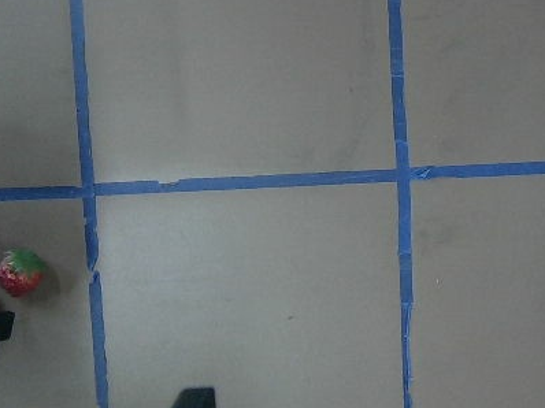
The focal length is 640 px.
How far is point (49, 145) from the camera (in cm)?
48.7
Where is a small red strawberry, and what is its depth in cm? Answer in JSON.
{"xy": [19, 271], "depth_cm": 46.7}
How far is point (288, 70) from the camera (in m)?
0.486
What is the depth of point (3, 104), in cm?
48.4
